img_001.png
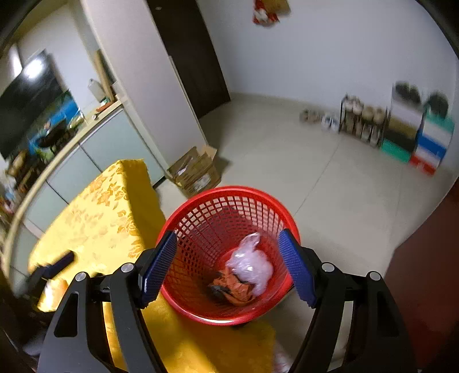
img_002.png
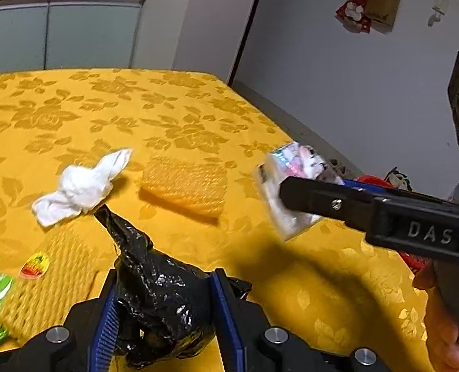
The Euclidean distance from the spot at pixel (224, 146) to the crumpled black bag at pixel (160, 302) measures 31.3 cm.
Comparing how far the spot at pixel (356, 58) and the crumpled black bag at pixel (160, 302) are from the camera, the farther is the spot at pixel (356, 58).
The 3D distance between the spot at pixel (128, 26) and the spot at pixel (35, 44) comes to 38.7 cm.
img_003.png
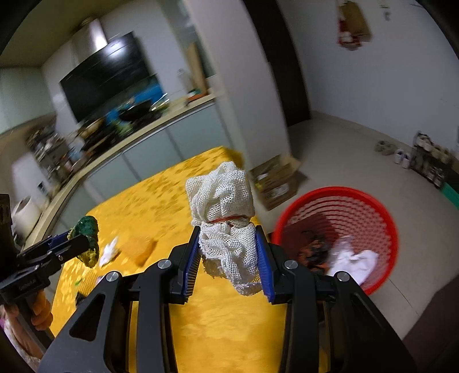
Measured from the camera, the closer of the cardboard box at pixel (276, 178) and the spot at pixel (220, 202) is the spot at pixel (220, 202).
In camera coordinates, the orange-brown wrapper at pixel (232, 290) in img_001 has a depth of 27.7 cm.
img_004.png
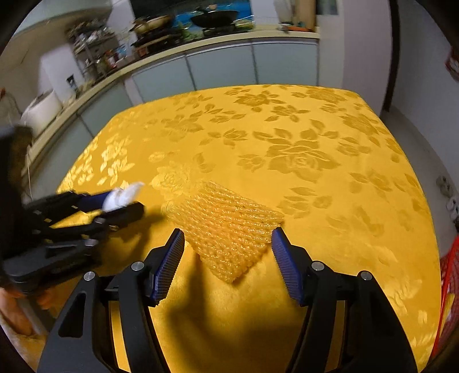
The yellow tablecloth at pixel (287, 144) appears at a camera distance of 20.4 cm.
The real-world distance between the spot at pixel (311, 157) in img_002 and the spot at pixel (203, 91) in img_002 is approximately 38.7 cm.
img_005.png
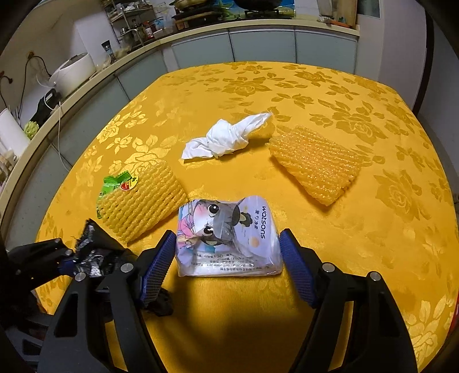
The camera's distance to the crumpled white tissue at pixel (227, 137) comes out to 16.9 cm.
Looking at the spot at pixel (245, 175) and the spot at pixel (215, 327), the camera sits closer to the spot at pixel (215, 327).
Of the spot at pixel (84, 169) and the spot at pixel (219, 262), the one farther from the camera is the spot at pixel (84, 169).
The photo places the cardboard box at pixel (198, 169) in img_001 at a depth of 107.6 cm.
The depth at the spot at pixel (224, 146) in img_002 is 39.3 cm.
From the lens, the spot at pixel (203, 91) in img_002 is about 53.1 cm away.
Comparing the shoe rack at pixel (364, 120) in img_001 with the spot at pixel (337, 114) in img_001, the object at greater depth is the spot at pixel (337, 114) in img_001.
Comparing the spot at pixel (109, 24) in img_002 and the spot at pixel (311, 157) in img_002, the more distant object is the spot at pixel (109, 24) in img_002.
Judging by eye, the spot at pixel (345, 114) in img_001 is 112.6 cm from the camera.
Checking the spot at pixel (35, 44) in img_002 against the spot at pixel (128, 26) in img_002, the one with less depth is the spot at pixel (35, 44) in img_002.
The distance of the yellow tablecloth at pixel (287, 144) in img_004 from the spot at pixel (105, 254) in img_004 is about 25.3 cm.
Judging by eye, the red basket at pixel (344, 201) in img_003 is 27.9 cm from the camera.
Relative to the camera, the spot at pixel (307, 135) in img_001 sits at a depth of 134.0 cm.
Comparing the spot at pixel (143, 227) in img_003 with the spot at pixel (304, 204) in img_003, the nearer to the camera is the spot at pixel (304, 204) in img_003.
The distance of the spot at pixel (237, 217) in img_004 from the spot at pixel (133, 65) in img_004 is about 113.5 cm.
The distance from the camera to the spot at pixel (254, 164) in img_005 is 16.9 cm.
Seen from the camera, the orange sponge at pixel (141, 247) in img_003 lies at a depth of 30.4 cm.
